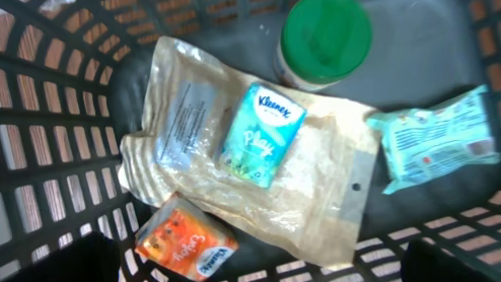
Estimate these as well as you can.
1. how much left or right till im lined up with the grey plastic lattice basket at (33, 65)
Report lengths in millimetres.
Should be 142 millimetres left.
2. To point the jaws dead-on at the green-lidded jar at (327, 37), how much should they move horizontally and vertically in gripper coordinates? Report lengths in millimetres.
Move the gripper 52 millimetres right and 31 millimetres up.
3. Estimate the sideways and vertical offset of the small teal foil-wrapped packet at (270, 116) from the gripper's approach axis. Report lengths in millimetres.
You'd move 11 millimetres right and 29 millimetres down.
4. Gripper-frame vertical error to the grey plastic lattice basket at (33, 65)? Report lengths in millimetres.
It's 21 millimetres up in the gripper's frame.
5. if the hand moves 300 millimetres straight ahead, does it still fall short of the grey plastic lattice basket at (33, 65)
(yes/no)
no
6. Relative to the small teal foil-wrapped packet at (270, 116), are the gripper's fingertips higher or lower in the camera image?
The gripper's fingertips are lower in the camera image.
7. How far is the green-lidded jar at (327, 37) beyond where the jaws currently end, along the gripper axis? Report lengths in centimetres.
I'd say 17.6 centimetres.
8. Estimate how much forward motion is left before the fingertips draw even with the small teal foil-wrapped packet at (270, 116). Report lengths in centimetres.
17.1 centimetres or so.
